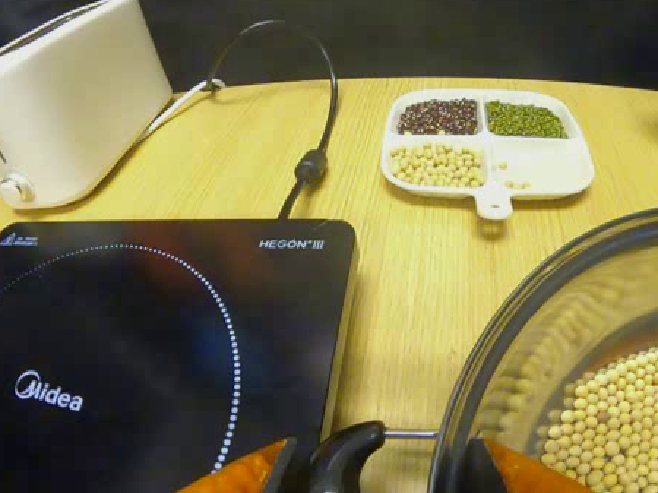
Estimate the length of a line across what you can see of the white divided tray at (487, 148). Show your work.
Actual size ~ 15.0 cm
Edge pixels: (380, 155), (590, 155)
Apparent size = 590 - 380 = 210 px
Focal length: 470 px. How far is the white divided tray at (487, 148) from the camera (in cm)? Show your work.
Depth = focal length * actual size / apparent size = 470 * 15.0 / 210 = 33.6 cm
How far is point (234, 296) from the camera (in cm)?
19.4
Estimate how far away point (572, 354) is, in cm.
18.3
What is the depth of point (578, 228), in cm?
26.9
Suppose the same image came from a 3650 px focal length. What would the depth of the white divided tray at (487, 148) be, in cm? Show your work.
Depth = focal length * actual size / apparent size = 3650 * 15.0 / 210 = 260.7 cm
